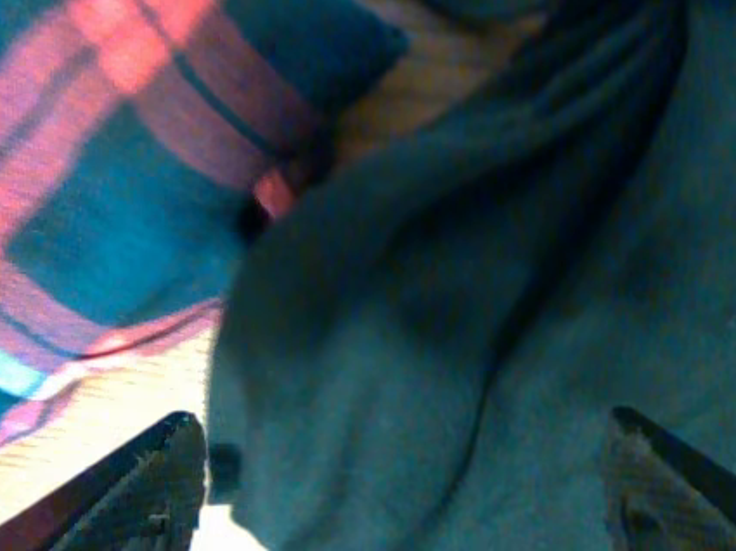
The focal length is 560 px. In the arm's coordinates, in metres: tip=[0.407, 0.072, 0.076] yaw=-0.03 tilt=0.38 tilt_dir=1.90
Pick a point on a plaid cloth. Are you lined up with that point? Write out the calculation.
Plaid cloth: pixel (25, 187)
Where the gripper would land: (403, 381)
Gap right in the picture ≈ -0.090 m
Gap up in the picture ≈ 0.041 m
Picture right, in the arm's axes = (cos(yaw), sin(yaw)) = (cos(-0.03), sin(-0.03)) = (1.000, -0.030)
Picture up, in the arm's axes = (-sin(yaw), cos(yaw)) = (0.030, 1.000)
Move = gap right × picture right + gap up × picture up = -0.090 × (1.000, -0.030) + 0.041 × (0.030, 1.000) = (-0.089, 0.044) m
Goal = tip + move = (0.407, 0.072) + (-0.089, 0.044) = (0.318, 0.116) m
Distance to move = √((-0.089)² + 0.044²) = 0.099 m
Lined up (within 0.02 m)? 0.099 ≥ 0.02, so no
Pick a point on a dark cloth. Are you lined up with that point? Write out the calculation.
Dark cloth: pixel (612, 239)
Where the gripper would land: (403, 381)
Gap right in the picture ≈ 0.043 m
Gap up in the picture ≈ 0.031 m
Picture right, in the arm's axes = (cos(yaw), sin(yaw)) = (cos(-0.03), sin(-0.03)) = (1.000, -0.030)
Picture up, in the arm's axes = (-sin(yaw), cos(yaw)) = (0.030, 1.000)
Move = gap right × picture right + gap up × picture up = 0.043 × (1.000, -0.030) + 0.031 × (0.030, 1.000) = (0.044, 0.030) m
Goal = tip + move = (0.407, 0.072) + (0.044, 0.030) = (0.451, 0.102) m
Distance to move = √(0.044² + 0.030²) = 0.053 m
Lined up (within 0.02 m)? 0.053 ≥ 0.02, so no
